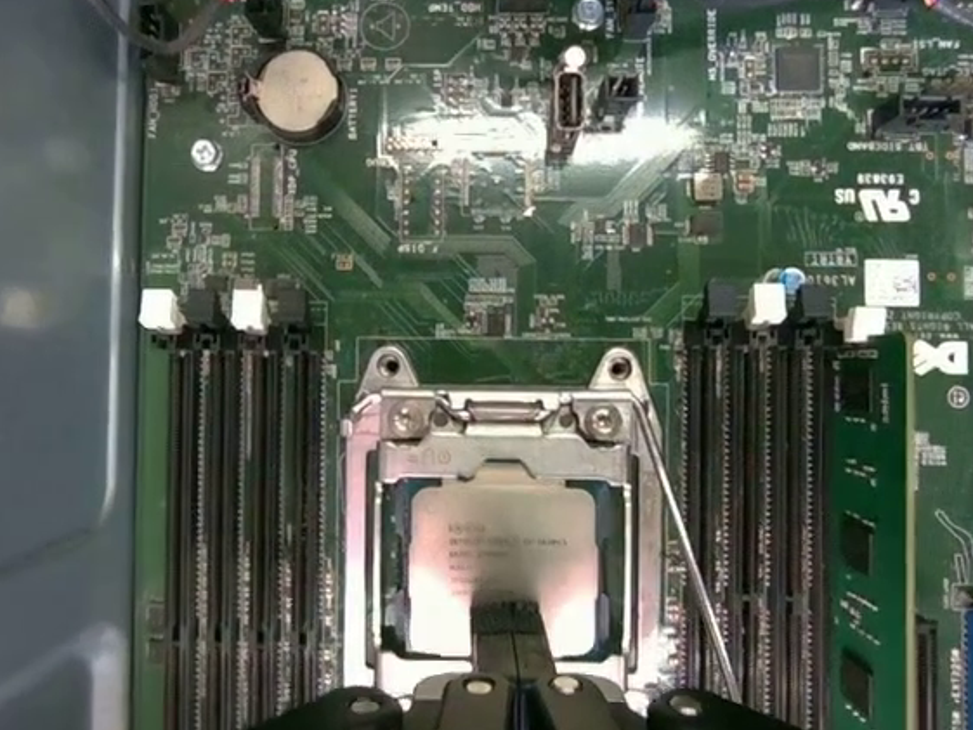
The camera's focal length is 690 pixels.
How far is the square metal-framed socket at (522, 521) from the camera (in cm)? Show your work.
True span ≈ 7.6 cm
Edge pixels: (346, 521), (663, 521)
Span in pixels = 663 - 346 = 317 px
Distance from the camera = focal length * true span / span in pixels = 690 * 7.6 / 317 = 16.5 cm
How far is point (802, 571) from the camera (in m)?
0.161
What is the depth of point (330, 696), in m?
0.104
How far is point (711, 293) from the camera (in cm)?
14.8
